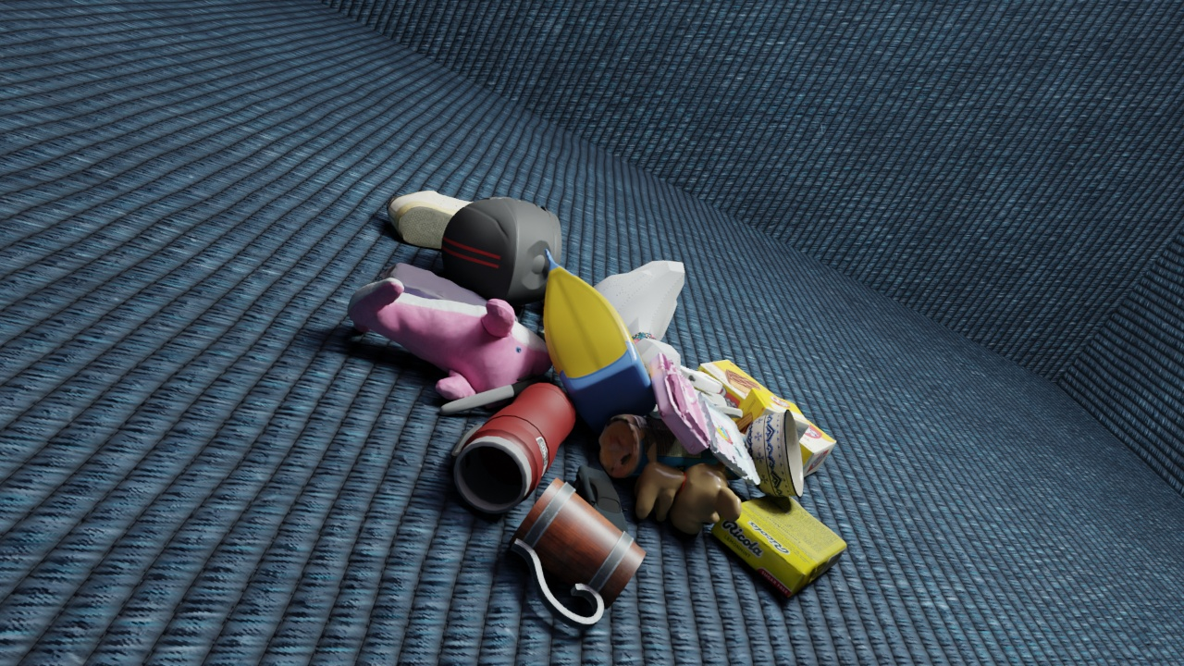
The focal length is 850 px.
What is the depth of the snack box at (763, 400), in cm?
136.4
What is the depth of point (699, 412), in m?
1.03
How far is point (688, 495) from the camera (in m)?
0.94
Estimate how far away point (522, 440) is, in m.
0.88
